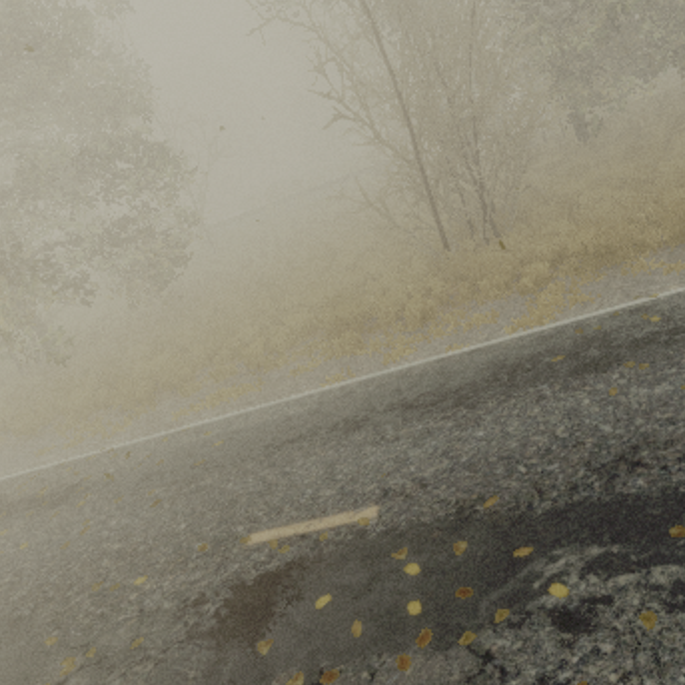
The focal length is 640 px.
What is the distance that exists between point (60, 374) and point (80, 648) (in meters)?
13.5

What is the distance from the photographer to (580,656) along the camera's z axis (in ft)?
14.5

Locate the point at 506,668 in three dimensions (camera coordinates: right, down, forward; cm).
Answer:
(113, 215, 459)

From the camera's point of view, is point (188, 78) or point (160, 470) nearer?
point (160, 470)

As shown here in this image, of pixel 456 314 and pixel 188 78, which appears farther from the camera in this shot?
pixel 188 78

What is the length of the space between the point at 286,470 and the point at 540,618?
163 inches

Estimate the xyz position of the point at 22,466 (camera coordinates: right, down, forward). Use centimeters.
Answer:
(-619, 229, 1359)

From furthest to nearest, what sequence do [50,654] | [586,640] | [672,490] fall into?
[50,654] > [672,490] > [586,640]

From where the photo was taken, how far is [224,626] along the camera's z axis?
621cm

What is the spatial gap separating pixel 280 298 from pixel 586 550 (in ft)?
40.1

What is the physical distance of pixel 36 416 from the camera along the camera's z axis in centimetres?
1547

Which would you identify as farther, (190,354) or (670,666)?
(190,354)

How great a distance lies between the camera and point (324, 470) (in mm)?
7937

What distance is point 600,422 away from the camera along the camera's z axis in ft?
21.2

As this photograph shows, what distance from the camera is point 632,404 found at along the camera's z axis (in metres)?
6.50

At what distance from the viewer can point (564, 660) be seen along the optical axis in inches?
175

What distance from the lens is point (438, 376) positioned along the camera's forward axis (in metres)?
9.11

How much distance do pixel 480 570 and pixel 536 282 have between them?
674cm

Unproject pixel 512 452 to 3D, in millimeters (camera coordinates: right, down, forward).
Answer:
(1758, 1083, 6641)

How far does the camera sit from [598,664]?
4.31 metres

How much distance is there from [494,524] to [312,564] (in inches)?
70.2

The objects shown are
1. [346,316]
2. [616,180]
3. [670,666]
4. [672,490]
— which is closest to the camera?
[670,666]
